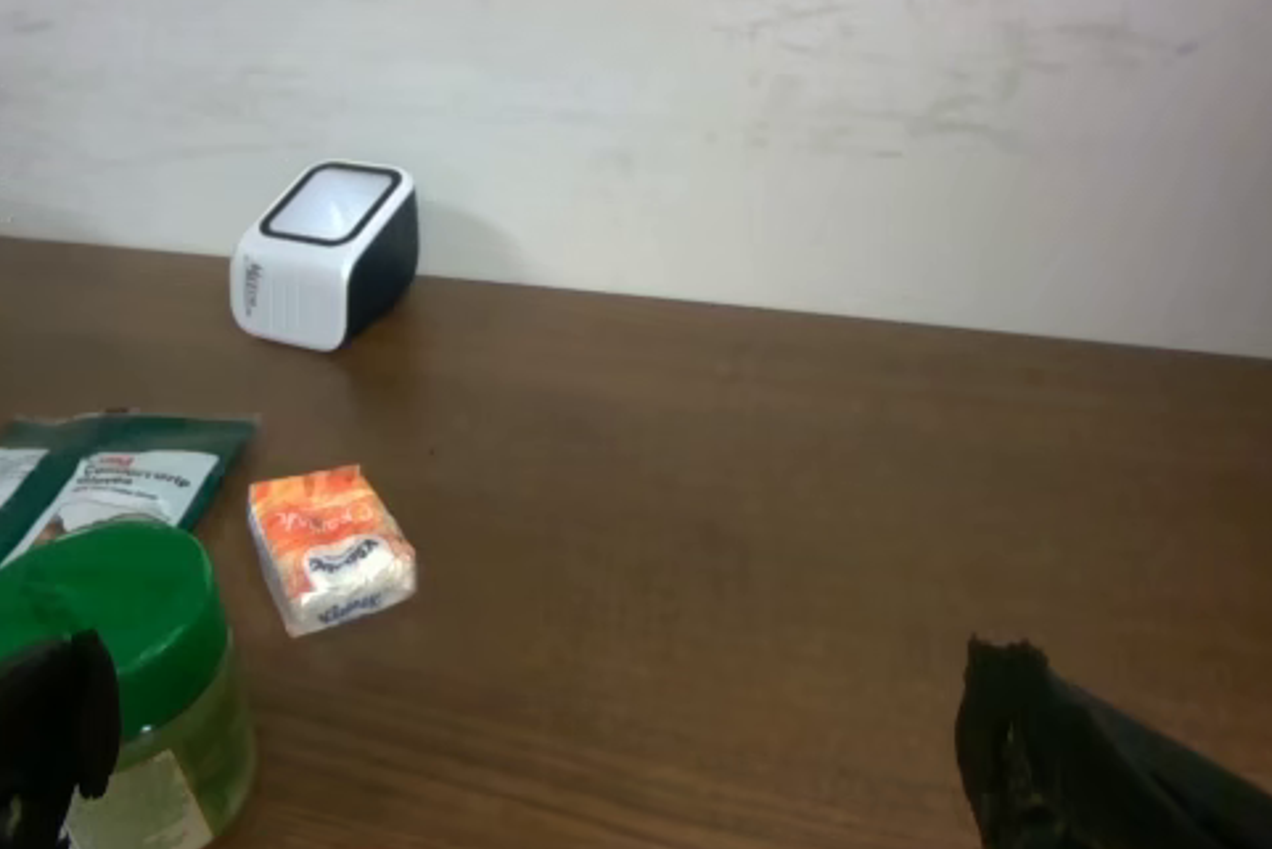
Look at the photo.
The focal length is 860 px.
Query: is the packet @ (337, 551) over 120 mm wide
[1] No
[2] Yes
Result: [1] No
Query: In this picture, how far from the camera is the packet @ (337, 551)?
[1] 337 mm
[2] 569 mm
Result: [1] 337 mm
